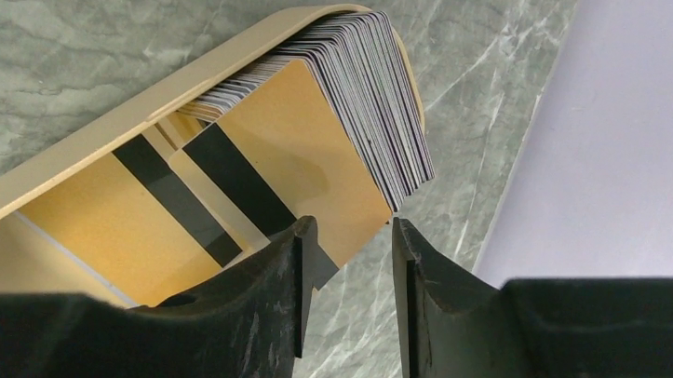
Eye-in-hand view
left or right to line up w/ the tan tray at [18, 263]? Answer in JSON.
=> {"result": "left"}
Range to the tan tray at [18, 263]? Measure in meters. Answer in JSON.
=> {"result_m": 0.148}
